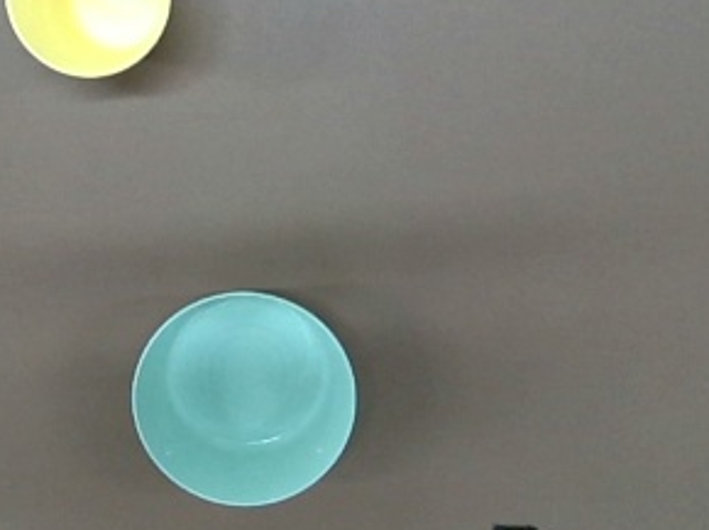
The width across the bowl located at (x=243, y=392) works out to 4.9 inches.
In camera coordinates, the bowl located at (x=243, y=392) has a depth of 21.5 inches.
